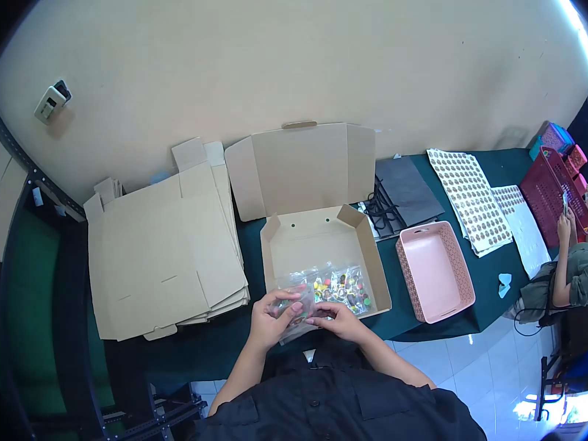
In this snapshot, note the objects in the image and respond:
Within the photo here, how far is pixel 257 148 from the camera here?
0.68 meters

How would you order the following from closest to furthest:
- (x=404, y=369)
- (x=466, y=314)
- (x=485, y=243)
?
(x=404, y=369) < (x=466, y=314) < (x=485, y=243)

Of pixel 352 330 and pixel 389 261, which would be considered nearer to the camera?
pixel 352 330

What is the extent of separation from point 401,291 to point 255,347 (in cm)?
53.7

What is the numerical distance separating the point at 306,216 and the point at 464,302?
0.66 meters

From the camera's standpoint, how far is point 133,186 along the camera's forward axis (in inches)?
25.36

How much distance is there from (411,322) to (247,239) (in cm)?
62.3

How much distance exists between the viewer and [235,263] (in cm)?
46.9

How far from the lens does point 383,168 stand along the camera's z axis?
0.84 metres

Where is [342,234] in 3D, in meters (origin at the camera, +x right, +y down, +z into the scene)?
(0.166, 0.049, 0.755)

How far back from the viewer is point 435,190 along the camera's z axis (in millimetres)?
800

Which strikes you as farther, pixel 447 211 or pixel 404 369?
pixel 447 211

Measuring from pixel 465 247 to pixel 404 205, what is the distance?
308 millimetres

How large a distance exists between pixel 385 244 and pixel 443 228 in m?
0.25

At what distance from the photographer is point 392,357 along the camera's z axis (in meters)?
0.35

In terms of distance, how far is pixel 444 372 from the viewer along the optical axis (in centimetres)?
105.9

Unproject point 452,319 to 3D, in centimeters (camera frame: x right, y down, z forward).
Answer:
(57.9, 36.3, 61.5)

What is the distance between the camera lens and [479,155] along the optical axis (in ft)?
3.03

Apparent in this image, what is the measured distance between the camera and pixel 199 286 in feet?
1.44

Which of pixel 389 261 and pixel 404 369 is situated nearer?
pixel 404 369

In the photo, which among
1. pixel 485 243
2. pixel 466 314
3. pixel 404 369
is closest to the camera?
pixel 404 369

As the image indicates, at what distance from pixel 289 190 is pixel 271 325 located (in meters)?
0.51

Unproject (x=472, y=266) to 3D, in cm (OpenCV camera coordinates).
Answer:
(65.0, 16.8, 62.0)
